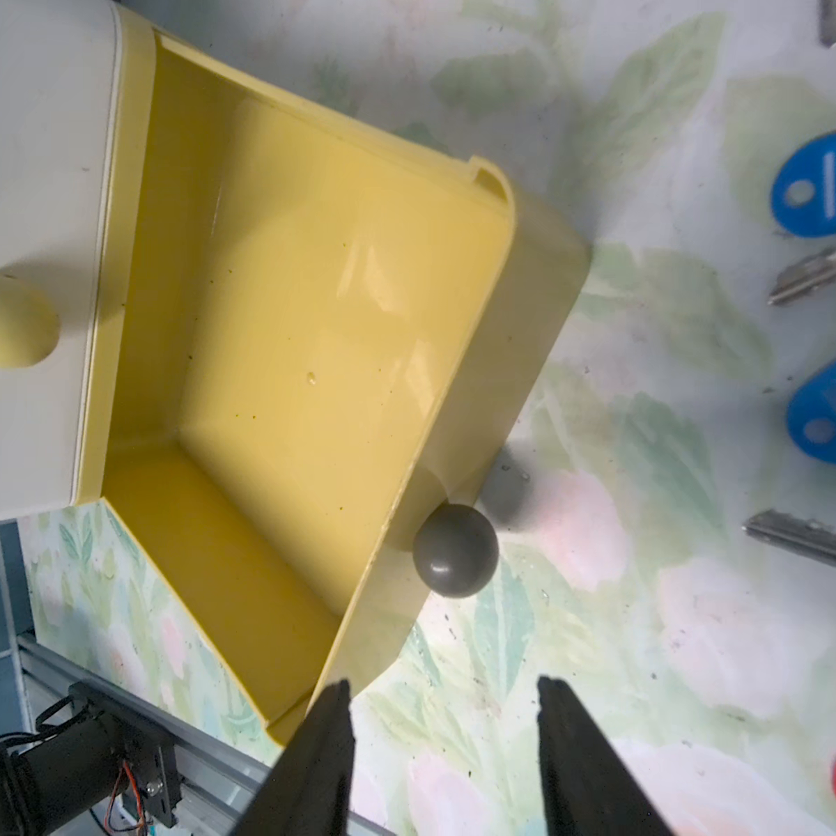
Prompt: how far left or right do the fingers have to go to be in line with the yellow drawer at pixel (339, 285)
Answer in centimeters.
Response: The sideways correction needed to align the end effector with the yellow drawer is 4.3 cm to the left.

Prompt: What's the approach-axis offset to the yellow drawer from the fingertips (centimeters)?
Response: Looking down the gripper's axis, the fingertips are behind the yellow drawer by 15.2 cm.

Prompt: Measure how far the yellow drawer sits above or below the gripper's centerline in the wrist view. Answer in centimeters.
Response: From the hand camera's perspective, the yellow drawer is offset from the gripper centerline by 4.9 cm up.

